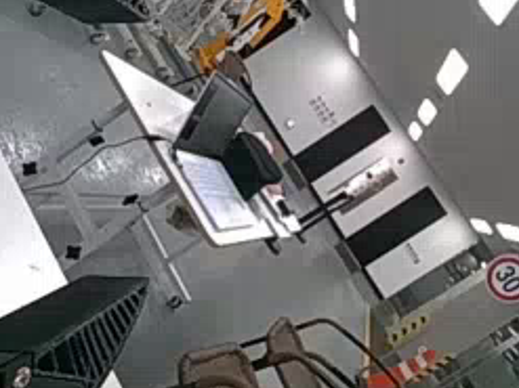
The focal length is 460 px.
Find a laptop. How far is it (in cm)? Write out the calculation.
Position in the image: (223, 105)
Opposite edges: (209, 83), (217, 227)
Apparent span = √((217 − 209)² + (227 − 83)²) = 144 px
Physical span ≈ 37.8 cm
Distance from the camera = focal length × physical span ÷ apparent span = 460 × 37.8 ÷ 144 = 120.8 cm
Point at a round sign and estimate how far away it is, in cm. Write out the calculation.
Position in the image: (511, 275)
Opposite edges: (510, 254), (510, 300)
Apparent span = 300 − 254 = 46 px
Physical span ≈ 45.1 cm
Distance from the camera = focal length × physical span ÷ apparent span = 460 × 45.1 ÷ 46 = 451.0 cm
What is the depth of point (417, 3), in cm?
501.0
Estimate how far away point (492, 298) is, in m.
7.387
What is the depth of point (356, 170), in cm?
931.8
